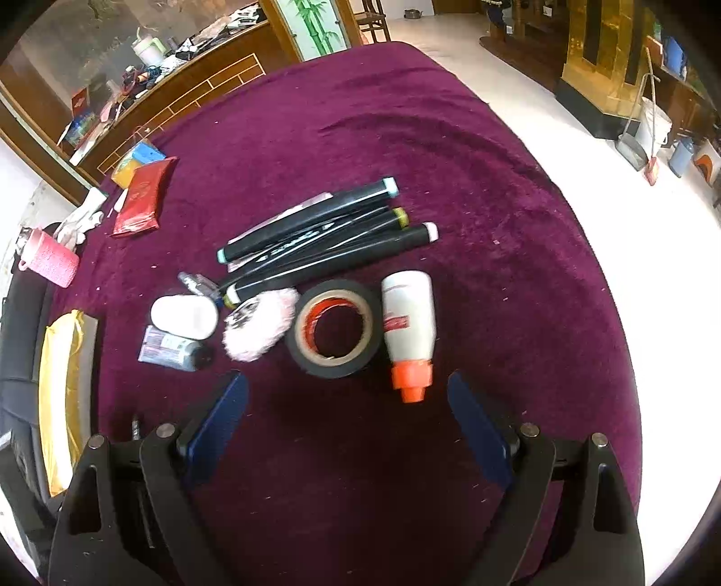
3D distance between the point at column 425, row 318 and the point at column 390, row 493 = 0.105 meters
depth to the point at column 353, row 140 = 0.252 meters
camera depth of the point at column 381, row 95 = 0.277 meters
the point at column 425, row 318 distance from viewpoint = 0.144 meters
